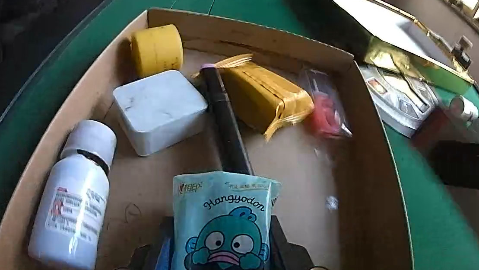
Q1. Work out which of the cardboard tray located at 368,132 and the white box located at 158,110 is closer to the camera.
A1. The white box

Q2. Please work out how wide the white box located at 158,110 is. No need to be exact. Spell it out.
A2. Fifty-two millimetres

Q3. the depth at the black pen located at 227,132? No need to be exact. Spell it out.
A3. One hundred fifty-one millimetres

Q4. What's the as-the-crow-flies distance from the yellow packet located at 266,94 to the yellow tape roll located at 156,46? No need to be exact. Spell it out.
A4. Eighty-four millimetres

Q5. How far apart are the white bottle located at 72,198 and the white box located at 158,110 in real space, point to point? No need to be exact. Spell it out.
A5. Seventy-two millimetres

Q6. Tell me the distance between the camera and the white bottle located at 72,198. No need to be exact. Spell it out.
A6. One hundred five millimetres

Q7. Estimate, in the real 3D scene, the distance from the light blue Hangyodon pouch located at 223,252 to the black pen located at 227,132. No need to be exact. Spell it out.
A7. Seventy-six millimetres

